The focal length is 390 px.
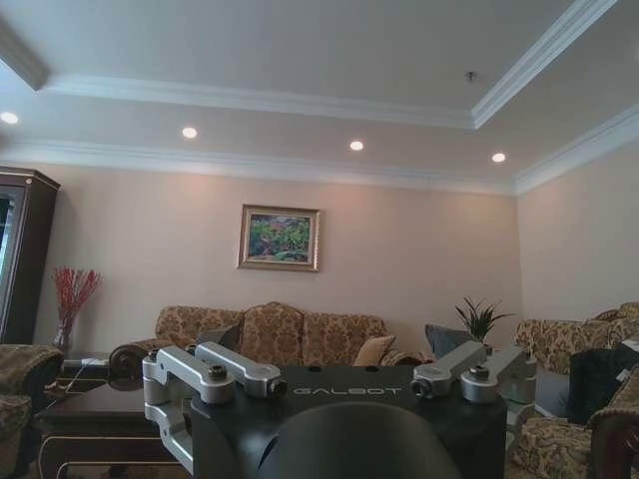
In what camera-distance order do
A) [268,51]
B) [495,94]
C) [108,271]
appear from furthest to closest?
[108,271] → [495,94] → [268,51]

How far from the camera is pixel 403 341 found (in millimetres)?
3930

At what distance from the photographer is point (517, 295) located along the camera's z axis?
4.172 m

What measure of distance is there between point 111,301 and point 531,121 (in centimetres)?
405.9

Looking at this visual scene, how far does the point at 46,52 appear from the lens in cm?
271.9

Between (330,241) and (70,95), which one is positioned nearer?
(70,95)

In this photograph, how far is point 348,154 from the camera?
3.975 meters

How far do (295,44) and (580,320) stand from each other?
3.231m

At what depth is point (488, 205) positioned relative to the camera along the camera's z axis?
436.0cm

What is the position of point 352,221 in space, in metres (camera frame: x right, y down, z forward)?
(0.409, -0.212, 4.140)

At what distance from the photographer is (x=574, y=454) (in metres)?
1.499

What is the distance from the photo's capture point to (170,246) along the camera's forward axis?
387.6 centimetres

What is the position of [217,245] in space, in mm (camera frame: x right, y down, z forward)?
(-969, 48, 3930)

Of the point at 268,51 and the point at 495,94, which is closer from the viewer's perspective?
the point at 268,51

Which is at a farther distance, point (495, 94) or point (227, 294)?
point (227, 294)

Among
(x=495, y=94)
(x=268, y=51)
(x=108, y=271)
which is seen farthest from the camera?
(x=108, y=271)

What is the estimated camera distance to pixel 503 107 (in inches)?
117.34

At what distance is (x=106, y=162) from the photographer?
3.961 m

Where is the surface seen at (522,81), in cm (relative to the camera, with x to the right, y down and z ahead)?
(145.0, -111.2, 270.3)

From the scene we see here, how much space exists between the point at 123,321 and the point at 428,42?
3466 millimetres

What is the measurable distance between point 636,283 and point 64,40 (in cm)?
437.9

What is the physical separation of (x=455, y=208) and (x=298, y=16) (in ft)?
9.066

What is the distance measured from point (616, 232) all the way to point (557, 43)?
163.0 centimetres
